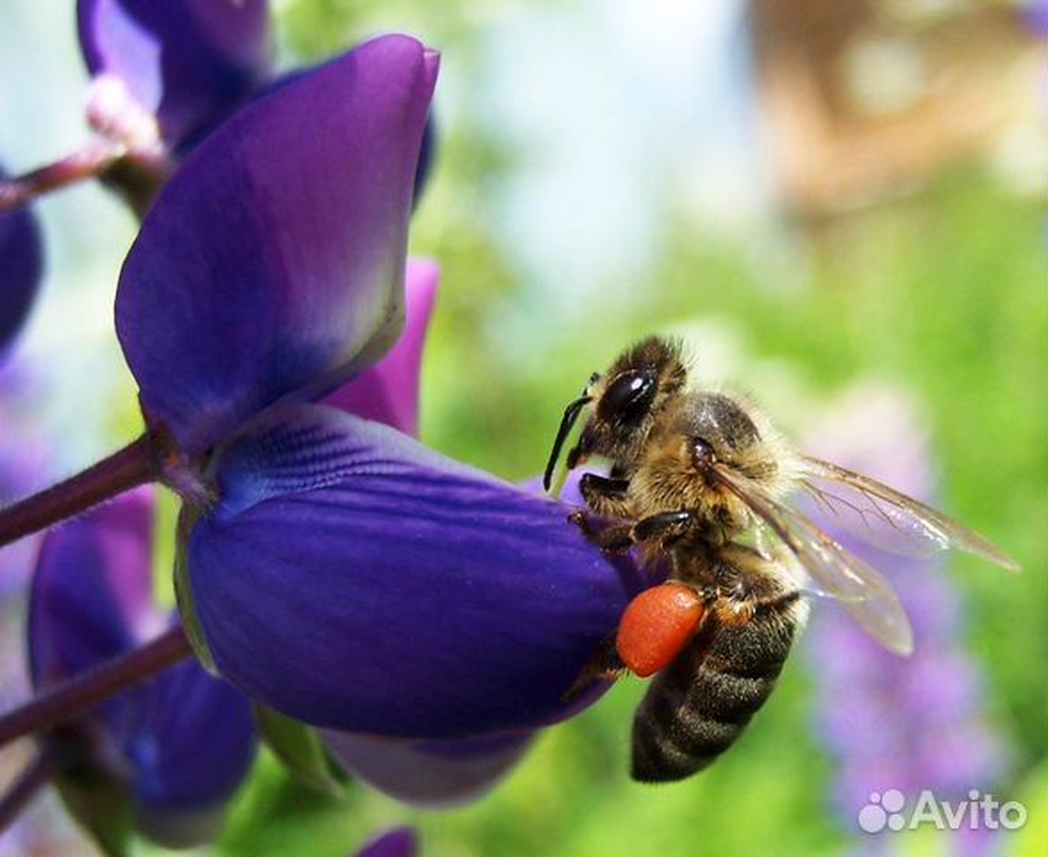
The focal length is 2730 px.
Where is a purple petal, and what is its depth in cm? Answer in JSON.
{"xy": [391, 584], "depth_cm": 7.4}
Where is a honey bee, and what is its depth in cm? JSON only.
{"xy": [722, 549], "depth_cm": 8.3}
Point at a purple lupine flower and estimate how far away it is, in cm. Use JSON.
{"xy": [331, 486], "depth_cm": 7.7}
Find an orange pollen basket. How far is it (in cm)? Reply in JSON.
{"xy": [657, 627], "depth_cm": 7.8}
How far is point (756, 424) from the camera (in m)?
0.09
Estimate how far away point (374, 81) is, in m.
0.07
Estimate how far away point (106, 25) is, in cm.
9.1
